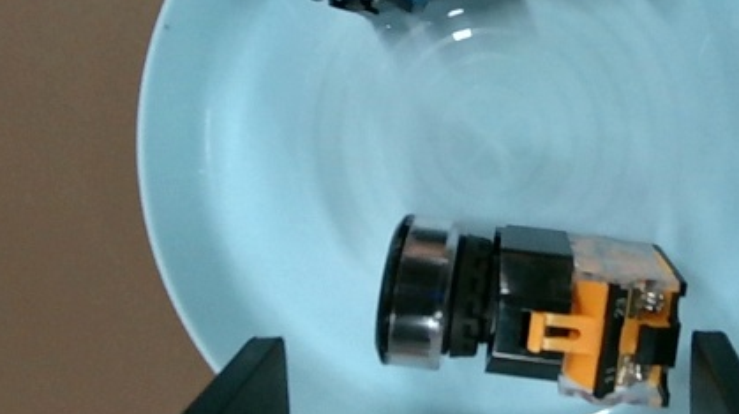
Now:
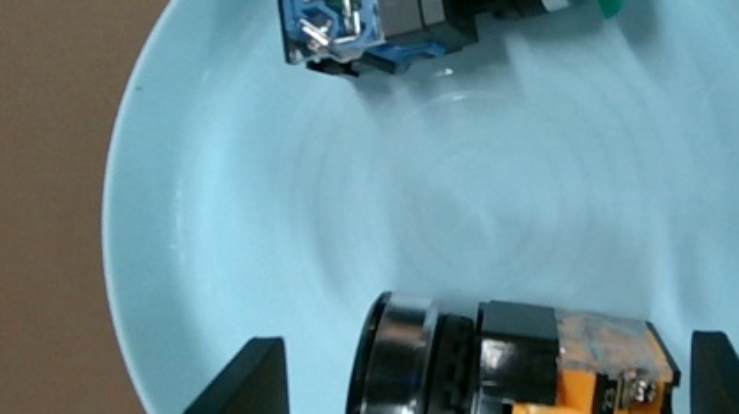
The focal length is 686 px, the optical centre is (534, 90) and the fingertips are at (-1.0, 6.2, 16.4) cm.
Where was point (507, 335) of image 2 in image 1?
[524, 252]
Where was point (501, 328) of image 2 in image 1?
[519, 246]
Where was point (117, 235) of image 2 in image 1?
[151, 165]
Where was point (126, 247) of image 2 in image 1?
[160, 177]
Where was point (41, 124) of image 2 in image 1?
[72, 63]
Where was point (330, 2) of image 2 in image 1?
out of view
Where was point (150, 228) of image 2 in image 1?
[183, 159]
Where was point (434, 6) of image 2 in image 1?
out of view
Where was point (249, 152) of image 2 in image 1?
[274, 88]
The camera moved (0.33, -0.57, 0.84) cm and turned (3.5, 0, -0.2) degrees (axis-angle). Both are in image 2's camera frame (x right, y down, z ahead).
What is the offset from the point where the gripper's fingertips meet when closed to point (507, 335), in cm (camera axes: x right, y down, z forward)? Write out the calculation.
Same point in image 1: (524, 252)
Lens distortion: small
With the camera's turn undone = (524, 252) rotated by (-3.5, 0, 0.2) degrees = (523, 297)
Shift in y = 297 − 335 = -38 px
Pixels from centre = 297 − 90 = 207 px
Depth = (focal length × move down − pixels from centre × move ahead) / shift = (686 × (-0.57) − 207 × 0.84) / (-38) = (-391.02 − 173.88) / (-38) = -564.9 / (-38) = 14.9 cm
Right of the camera = (x − centre x) × depth / focal length = (507 − 534) × 14.9 / 686 = -0.6 cm
Down from the camera = (y − centre y) × depth / focal length = (335 − 90) × 14.9 / 686 = 5.3 cm
From the fingertips = (right, down, depth) − fingertips = (-0.6, 5.3, 14.9) − (-1.0, 6.2, 16.4) = (0.4, -0.9, -1.5) cm
Between the fingers? yes
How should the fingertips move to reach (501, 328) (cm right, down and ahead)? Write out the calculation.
Same point in image 1: (519, 246)
Lens distortion: small
With the camera's turn undone = (519, 246) rotated by (-3.5, 0, 0.2) degrees = (518, 291)
Shift in y = 291 − 328 = -37 px
Pixels from centre = 291 − 90 = 201 px
Depth = (focal length × move down − pixels from centre × move ahead) / shift = (686 × (-0.57) − 201 × 0.84) / (-37) = (-391.02 − 168.84) / (-37) = -559.86 / (-37) = 15.1 cm
Right of the camera = (x − centre x) × depth / focal length = (501 − 534) × 15.1 / 686 = -0.7 cm
Down from the camera = (y − centre y) × depth / focal length = (328 − 90) × 15.1 / 686 = 5.2 cm
From the fingertips = (right, down, depth) − fingertips = (-0.7, 5.2, 15.1) − (-1.0, 6.2, 16.4) = (0.3, -1.0, -1.3) cm
Between the fingers? maybe
